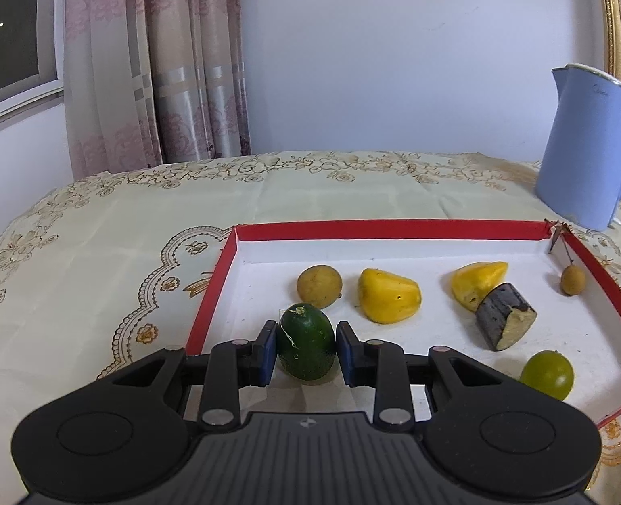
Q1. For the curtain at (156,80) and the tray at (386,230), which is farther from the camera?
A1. curtain

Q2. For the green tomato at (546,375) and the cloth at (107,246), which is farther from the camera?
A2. cloth

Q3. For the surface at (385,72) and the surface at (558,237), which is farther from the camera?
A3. surface at (385,72)

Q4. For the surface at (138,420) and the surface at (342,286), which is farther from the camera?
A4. surface at (342,286)

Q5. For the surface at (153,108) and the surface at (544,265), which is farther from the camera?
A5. surface at (153,108)

